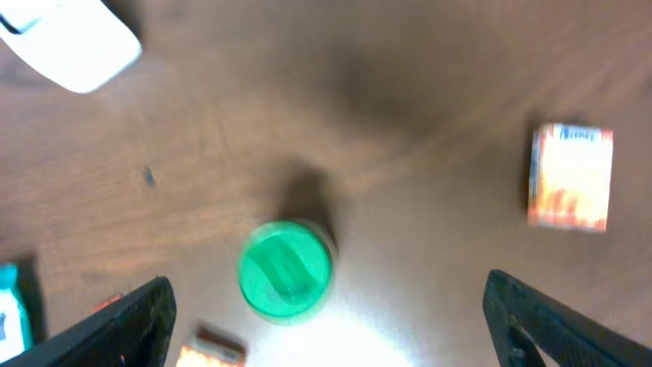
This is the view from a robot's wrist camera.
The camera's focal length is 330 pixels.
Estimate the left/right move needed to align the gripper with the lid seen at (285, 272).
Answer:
About 1.1 inches left.
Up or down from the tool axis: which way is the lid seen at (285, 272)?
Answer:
Go down.
